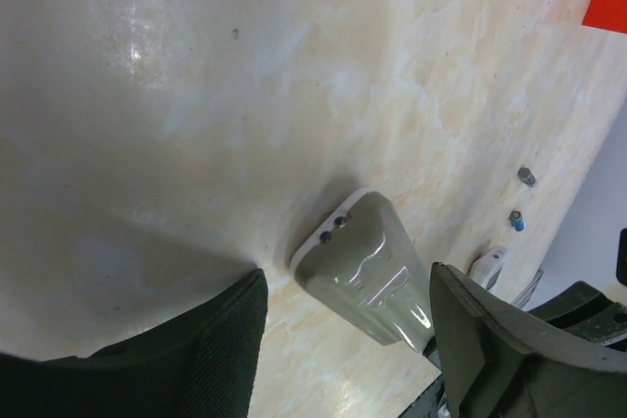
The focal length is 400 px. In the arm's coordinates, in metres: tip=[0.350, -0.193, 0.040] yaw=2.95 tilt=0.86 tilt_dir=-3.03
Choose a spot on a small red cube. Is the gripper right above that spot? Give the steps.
Small red cube: pixel (610, 20)
Going straight down, the gripper lands at: (335, 263)
Error right in the picture ≈ 0.276 m
Error up in the picture ≈ 0.051 m
Picture right, in the arm's axes = (cos(yaw), sin(yaw)) = (cos(2.95), sin(2.95)) = (-0.982, 0.190)
Picture up, in the arm's axes = (-sin(yaw), cos(yaw)) = (-0.190, -0.982)
Move = error right × picture right + error up × picture up = 0.276 × (-0.982, 0.190) + 0.051 × (-0.190, -0.982) = (-0.281, 0.002) m
New position = tip + move = (0.350, -0.193) + (-0.281, 0.002) = (0.069, -0.191) m
Distance to move = √((-0.281)² + 0.002²) = 0.281 m
Lined up (within 0.02 m)? 0.281 ≥ 0.02, so no
